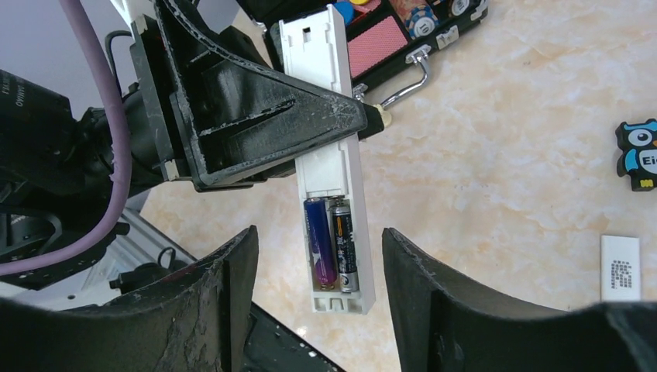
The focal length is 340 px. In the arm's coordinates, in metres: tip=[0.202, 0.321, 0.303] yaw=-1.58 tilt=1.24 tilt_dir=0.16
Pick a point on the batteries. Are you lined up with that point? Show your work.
Batteries: at (333, 244)
Going straight down, the gripper lands at: (336, 241)
Offset right in the image: about -0.003 m
Offset up in the image: about -0.001 m
Image right, in the arm's axes = (cos(yaw), sin(yaw)) = (cos(-1.58), sin(-1.58)) = (-0.009, -1.000)
Image up, in the arm's axes = (-sin(yaw), cos(yaw)) = (1.000, -0.009)
Move = offset right * image right + offset up * image up = -0.003 * (-0.009, -1.000) + (-0.001) * (1.000, -0.009) = (-0.001, 0.003) m
New position = tip + move = (0.202, 0.321) + (-0.001, 0.003) = (0.201, 0.324) m
Distance to move = sqrt((-0.001)^2 + 0.003^2) = 0.003 m
Lined up (within 0.02 m)? 0.003 < 0.02, so yes
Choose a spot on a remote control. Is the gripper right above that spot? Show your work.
Remote control: at (328, 166)
Going straight down, the gripper lands at: (336, 241)
Offset right in the image: about 0.003 m
Offset up in the image: about 0.034 m
Image right, in the arm's axes = (cos(yaw), sin(yaw)) = (cos(-1.58), sin(-1.58)) = (-0.009, -1.000)
Image up, in the arm's axes = (-sin(yaw), cos(yaw)) = (1.000, -0.009)
Move = offset right * image right + offset up * image up = 0.003 * (-0.009, -1.000) + 0.034 * (1.000, -0.009) = (0.034, -0.003) m
New position = tip + move = (0.202, 0.321) + (0.034, -0.003) = (0.236, 0.318) m
Distance to move = sqrt(0.034^2 + (-0.003)^2) = 0.034 m
Lined up (within 0.02 m)? 0.034 >= 0.02, so no
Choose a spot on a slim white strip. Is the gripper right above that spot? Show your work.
Slim white strip: at (620, 267)
Going straight down, the gripper lands at: (336, 241)
Offset right in the image: about 0.179 m
Offset up in the image: about 0.003 m
Image right, in the arm's axes = (cos(yaw), sin(yaw)) = (cos(-1.58), sin(-1.58)) = (-0.009, -1.000)
Image up, in the arm's axes = (-sin(yaw), cos(yaw)) = (1.000, -0.009)
Move = offset right * image right + offset up * image up = 0.179 * (-0.009, -1.000) + 0.003 * (1.000, -0.009) = (0.001, -0.179) m
New position = tip + move = (0.202, 0.321) + (0.001, -0.179) = (0.203, 0.142) m
Distance to move = sqrt(0.001^2 + (-0.179)^2) = 0.179 m
Lined up (within 0.02 m)? 0.179 >= 0.02, so no
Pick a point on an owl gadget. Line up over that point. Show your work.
Owl gadget: at (639, 151)
Going straight down, the gripper lands at: (336, 241)
Offset right in the image: about 0.213 m
Offset up in the image: about 0.111 m
Image right, in the arm's axes = (cos(yaw), sin(yaw)) = (cos(-1.58), sin(-1.58)) = (-0.009, -1.000)
Image up, in the arm's axes = (-sin(yaw), cos(yaw)) = (1.000, -0.009)
Move = offset right * image right + offset up * image up = 0.213 * (-0.009, -1.000) + 0.111 * (1.000, -0.009) = (0.109, -0.214) m
New position = tip + move = (0.202, 0.321) + (0.109, -0.214) = (0.311, 0.107) m
Distance to move = sqrt(0.109^2 + (-0.214)^2) = 0.240 m
Already lined up (within 0.02 m)? 0.240 >= 0.02, so no
